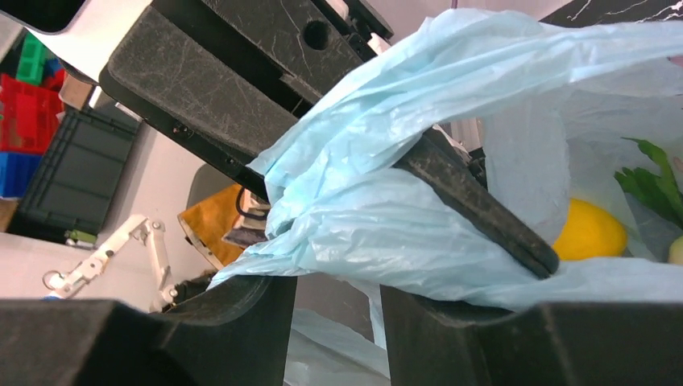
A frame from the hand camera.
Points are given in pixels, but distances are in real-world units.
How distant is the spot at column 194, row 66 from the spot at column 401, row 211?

6.6 cm

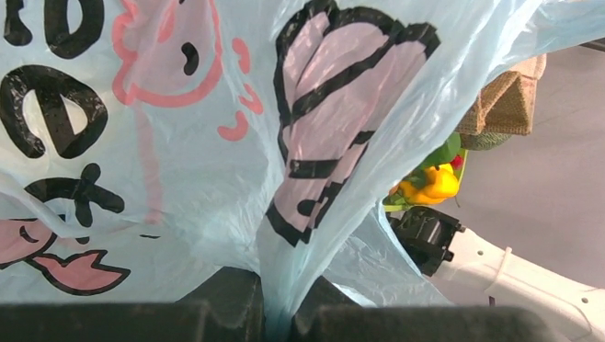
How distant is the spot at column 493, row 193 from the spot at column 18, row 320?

83.9 cm

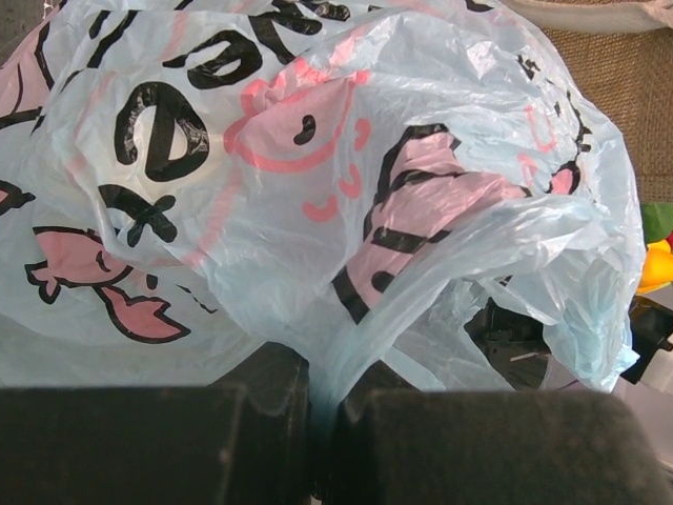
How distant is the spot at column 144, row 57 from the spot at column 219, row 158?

4.1 cm

